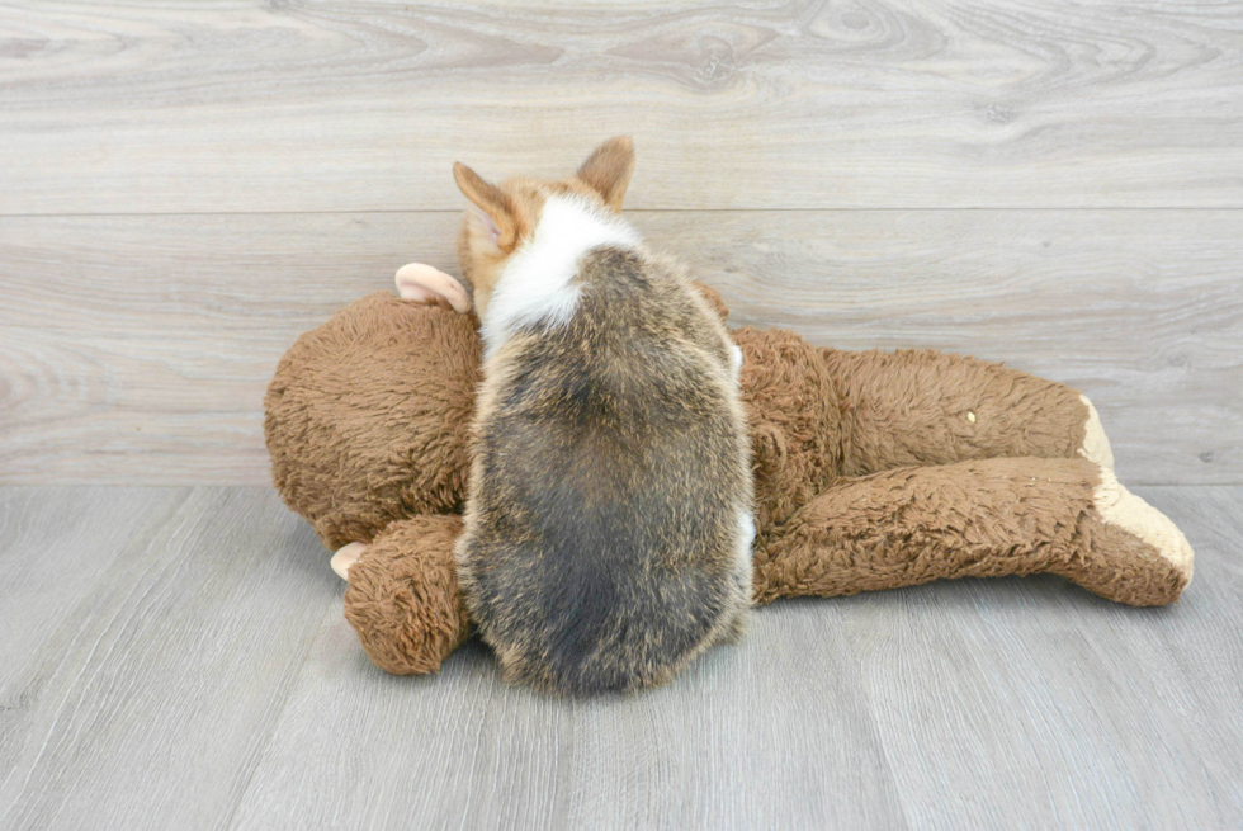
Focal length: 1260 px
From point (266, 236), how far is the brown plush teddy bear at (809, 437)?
37.3 cm
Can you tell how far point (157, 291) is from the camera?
84.3 cm
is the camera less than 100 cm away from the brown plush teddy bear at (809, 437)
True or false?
true
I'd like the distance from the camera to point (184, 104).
79.7 cm
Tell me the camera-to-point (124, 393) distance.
87.3 cm
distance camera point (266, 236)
82.4 cm
